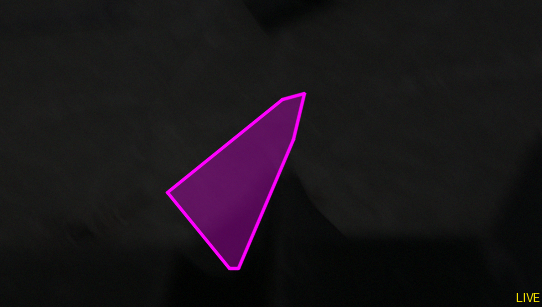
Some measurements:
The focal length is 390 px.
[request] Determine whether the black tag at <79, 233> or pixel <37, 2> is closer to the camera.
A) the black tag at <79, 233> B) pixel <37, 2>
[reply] A)
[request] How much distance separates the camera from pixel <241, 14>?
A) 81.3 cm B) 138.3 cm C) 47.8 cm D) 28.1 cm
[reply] C)
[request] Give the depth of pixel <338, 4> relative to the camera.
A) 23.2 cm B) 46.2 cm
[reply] B)
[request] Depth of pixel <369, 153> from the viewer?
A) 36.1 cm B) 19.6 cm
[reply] A)
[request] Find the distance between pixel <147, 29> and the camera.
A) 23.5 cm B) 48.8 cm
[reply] B)
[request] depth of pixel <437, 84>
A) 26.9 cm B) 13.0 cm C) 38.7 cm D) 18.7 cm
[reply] C)
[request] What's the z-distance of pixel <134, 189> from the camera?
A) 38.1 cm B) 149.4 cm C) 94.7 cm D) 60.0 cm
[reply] A)
